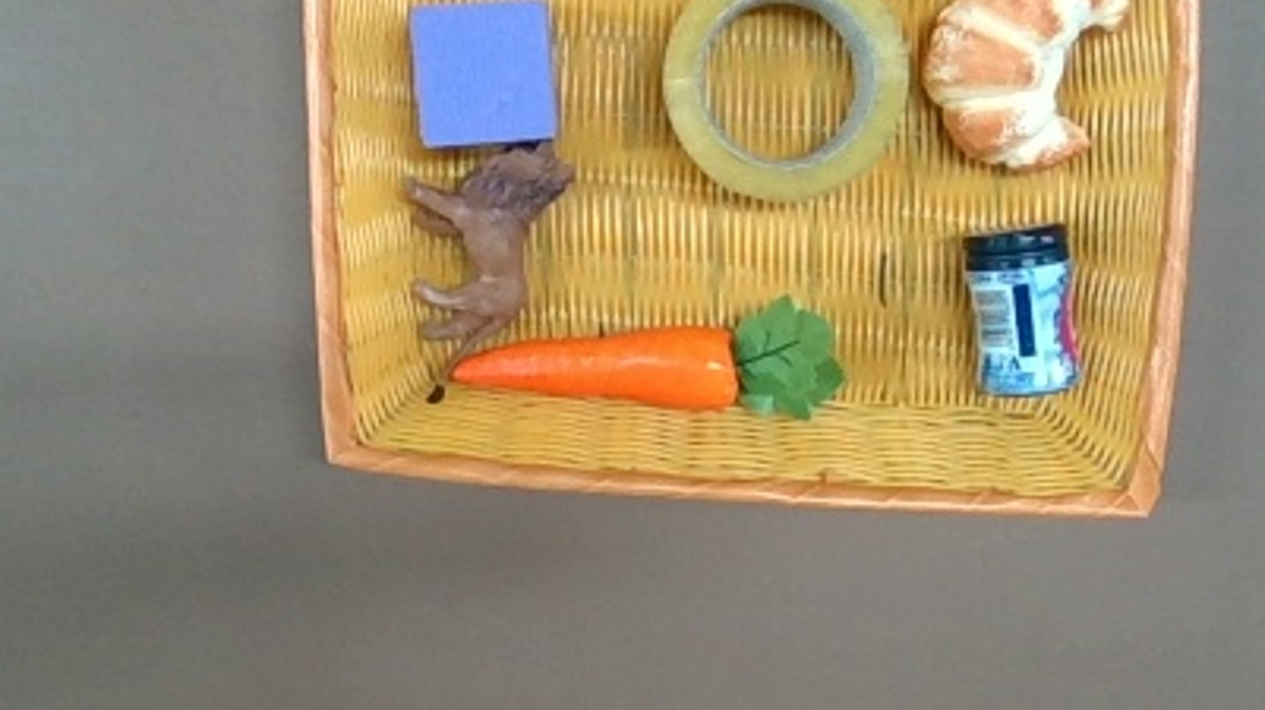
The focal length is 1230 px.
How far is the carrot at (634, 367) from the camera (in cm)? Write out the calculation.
True size ~ 13.9 cm
Edge pixels: (455, 367), (736, 367)
Size in pixels = 736 - 455 = 281 px
Depth = focal length * true size / size in pixels = 1230 * 13.9 / 281 = 60.8 cm
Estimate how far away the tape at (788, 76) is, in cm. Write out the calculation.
True size ~ 11.0 cm
Edge pixels: (669, 116), (903, 39)
Size in pixels = sqrt((903 - 669)**2 + (116 - 39)**2) = 246 px
Depth = focal length * true size / size in pixels = 1230 * 11.0 / 246 = 55.0 cm
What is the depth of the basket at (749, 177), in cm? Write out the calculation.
True size ~ 39.4 cm
Edge pixels: (310, 157), (1189, 198)
Size in pixels = sqrt((1189 - 310)**2 + (198 - 157)**2) = 880 px
Depth = focal length * true size / size in pixels = 1230 * 39.4 / 880 = 55.1 cm
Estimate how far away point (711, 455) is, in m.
0.585
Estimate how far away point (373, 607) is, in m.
0.647
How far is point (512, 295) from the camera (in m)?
0.595
